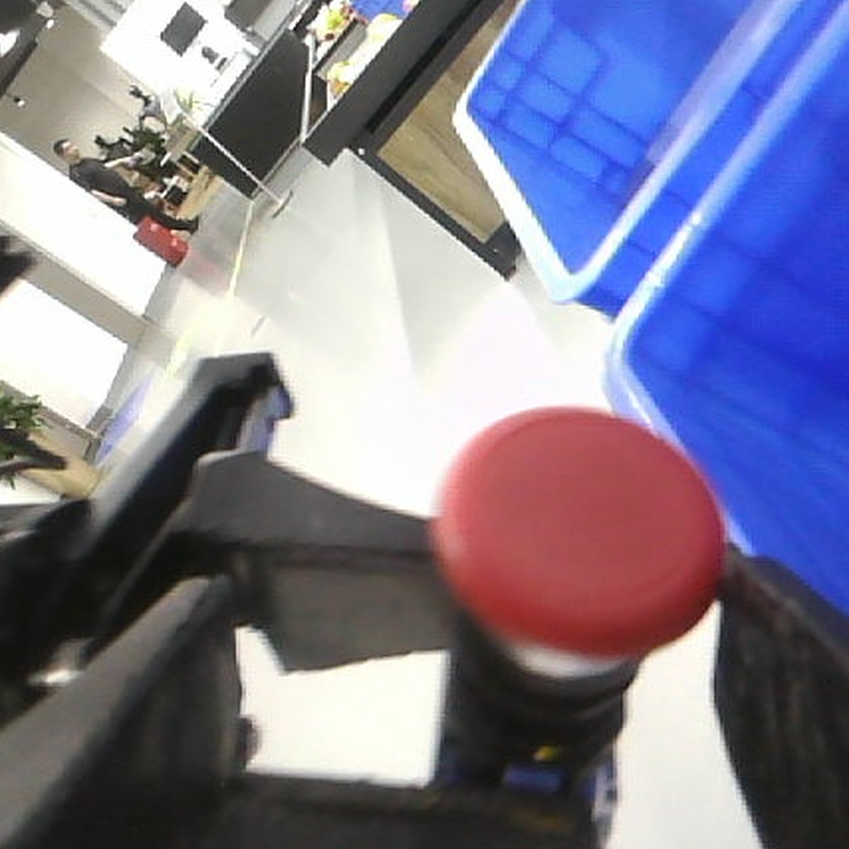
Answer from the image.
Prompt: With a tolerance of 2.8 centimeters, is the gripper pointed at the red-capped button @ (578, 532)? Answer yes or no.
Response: Yes.

